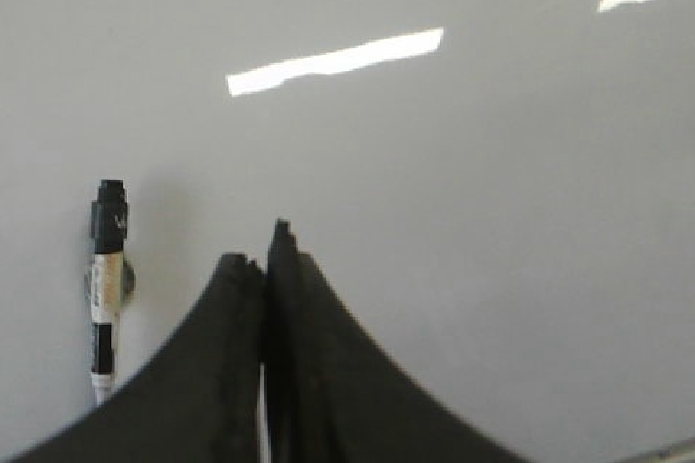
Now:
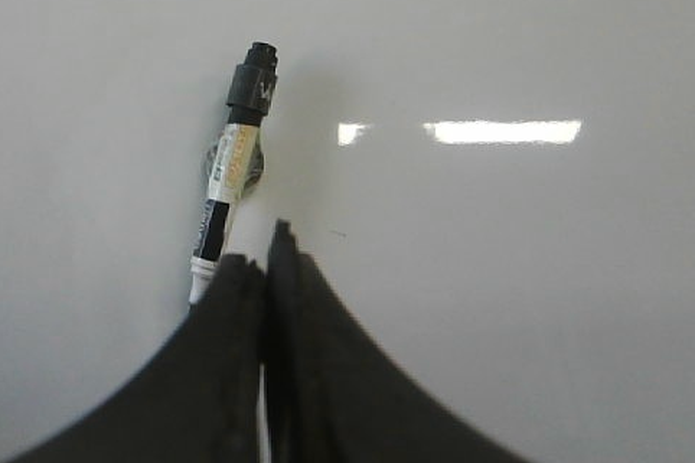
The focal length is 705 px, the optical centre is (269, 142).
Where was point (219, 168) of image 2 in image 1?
[97, 295]
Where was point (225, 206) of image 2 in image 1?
[109, 326]
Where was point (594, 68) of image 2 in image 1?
[382, 134]
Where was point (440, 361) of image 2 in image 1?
hidden
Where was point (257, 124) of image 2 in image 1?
[120, 249]
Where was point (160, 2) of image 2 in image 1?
[11, 155]
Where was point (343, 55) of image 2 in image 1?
[181, 167]
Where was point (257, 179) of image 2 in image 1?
[131, 290]
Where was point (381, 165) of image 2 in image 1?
[232, 251]
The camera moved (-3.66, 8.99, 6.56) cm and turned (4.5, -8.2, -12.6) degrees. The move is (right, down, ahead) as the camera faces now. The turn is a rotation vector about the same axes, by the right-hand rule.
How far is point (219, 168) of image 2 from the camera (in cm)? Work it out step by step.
Match in image 1: (97, 295)
Lens distortion: small
With the camera's turn undone = (97, 295) rotated by (-4.5, 8.2, 12.6) degrees = (163, 318)
Parallax in y = 318 − 168 = 150 px
Pixels from centre = 318 − 142 = 176 px
Depth = (focal length × move down − pixels from centre × move ahead) ÷ parallax = (705 × 8.99 − 176 × 6.56) ÷ 150 = (6337.95 − 1154.56) ÷ 150 = 5183.39 ÷ 150 = 34.6 cm
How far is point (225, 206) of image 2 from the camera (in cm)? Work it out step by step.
Match in image 1: (109, 326)
Lens distortion: small
With the camera's turn undone = (109, 326) rotated by (-4.5, 8.2, 12.6) degrees = (168, 352)
Parallax in y = 352 − 206 = 146 px
Pixels from centre = 352 − 142 = 210 px
Depth = (focal length × move down − pixels from centre × move ahead) ÷ parallax = (705 × 8.99 − 210 × 6.56) ÷ 146 = (6337.95 − 1377.6) ÷ 146 = 4960.35 ÷ 146 = 34.0 cm
